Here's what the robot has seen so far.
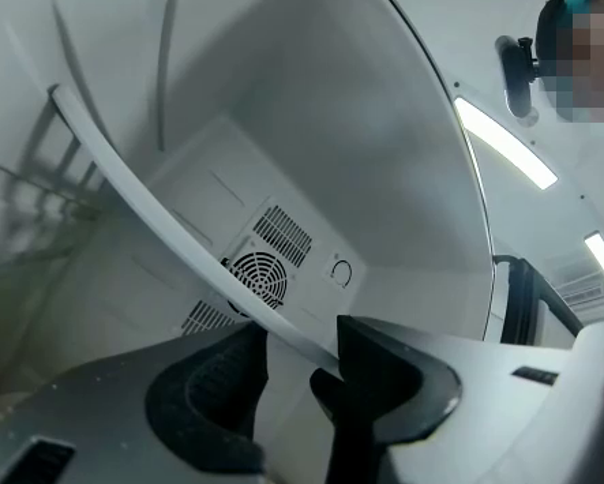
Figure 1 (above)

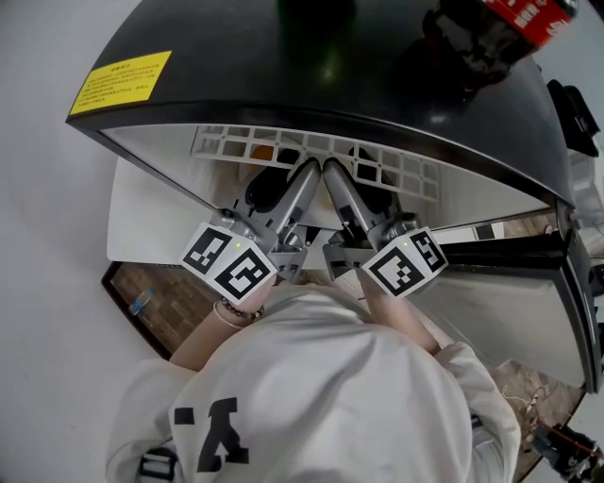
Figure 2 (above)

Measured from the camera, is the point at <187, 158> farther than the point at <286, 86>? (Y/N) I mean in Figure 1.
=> Y.
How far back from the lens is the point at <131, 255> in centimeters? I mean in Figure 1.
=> 18.0 cm.
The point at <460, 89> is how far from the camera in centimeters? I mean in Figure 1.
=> 130.5 cm.
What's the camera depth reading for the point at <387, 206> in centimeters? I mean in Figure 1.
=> 22.5 cm.
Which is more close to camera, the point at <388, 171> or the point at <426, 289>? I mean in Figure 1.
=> The point at <388, 171>.
